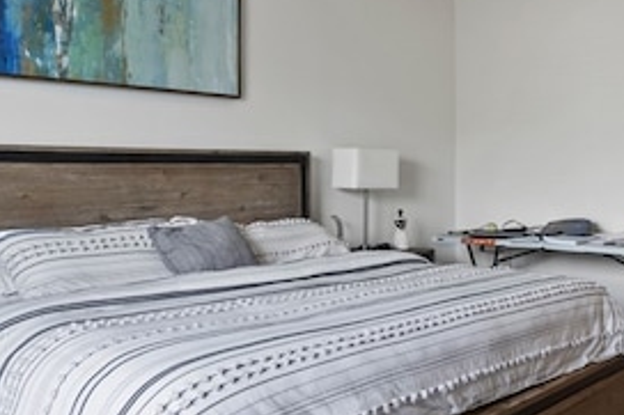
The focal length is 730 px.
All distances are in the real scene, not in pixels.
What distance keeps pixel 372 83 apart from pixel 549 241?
159 centimetres

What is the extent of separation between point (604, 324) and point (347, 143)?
8.21 feet

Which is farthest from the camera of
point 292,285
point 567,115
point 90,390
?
point 567,115

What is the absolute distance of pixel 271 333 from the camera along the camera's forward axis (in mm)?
1978

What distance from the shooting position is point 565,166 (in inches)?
191

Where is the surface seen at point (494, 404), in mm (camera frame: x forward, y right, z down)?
(2127, 550, 600)

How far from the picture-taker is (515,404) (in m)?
2.15

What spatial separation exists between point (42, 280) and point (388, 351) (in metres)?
1.56

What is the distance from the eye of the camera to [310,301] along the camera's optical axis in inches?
96.8

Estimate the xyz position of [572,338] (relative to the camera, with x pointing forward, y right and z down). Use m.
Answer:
(2.43, 0.91, 0.46)

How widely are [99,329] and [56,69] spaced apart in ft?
5.96

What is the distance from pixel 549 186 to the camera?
4.95 metres

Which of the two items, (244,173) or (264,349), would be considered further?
(244,173)

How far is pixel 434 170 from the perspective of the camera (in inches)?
212

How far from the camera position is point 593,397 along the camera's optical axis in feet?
8.13

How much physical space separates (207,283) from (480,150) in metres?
3.11

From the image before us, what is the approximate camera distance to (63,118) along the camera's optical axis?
143 inches

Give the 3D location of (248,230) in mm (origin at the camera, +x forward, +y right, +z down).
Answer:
(3834, -289, 123)

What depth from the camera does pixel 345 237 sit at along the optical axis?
186 inches

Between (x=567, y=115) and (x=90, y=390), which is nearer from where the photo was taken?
(x=90, y=390)

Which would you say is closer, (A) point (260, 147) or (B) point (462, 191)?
(A) point (260, 147)

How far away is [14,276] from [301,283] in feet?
3.40

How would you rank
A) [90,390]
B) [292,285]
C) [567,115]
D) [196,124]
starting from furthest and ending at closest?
[567,115] → [196,124] → [292,285] → [90,390]
